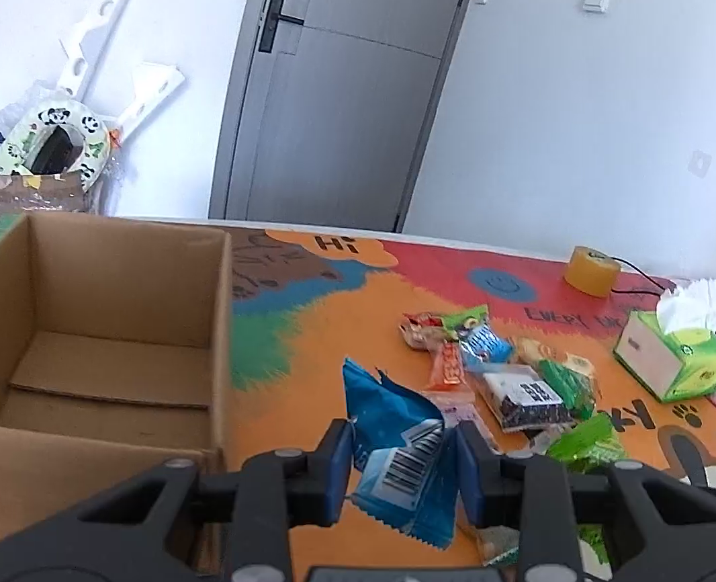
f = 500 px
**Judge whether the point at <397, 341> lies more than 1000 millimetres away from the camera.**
No

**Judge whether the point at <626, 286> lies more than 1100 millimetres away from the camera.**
No

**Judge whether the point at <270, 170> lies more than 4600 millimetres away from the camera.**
No

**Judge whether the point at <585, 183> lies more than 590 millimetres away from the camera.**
Yes

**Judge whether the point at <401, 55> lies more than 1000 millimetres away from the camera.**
Yes

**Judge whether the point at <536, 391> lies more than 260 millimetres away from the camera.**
Yes

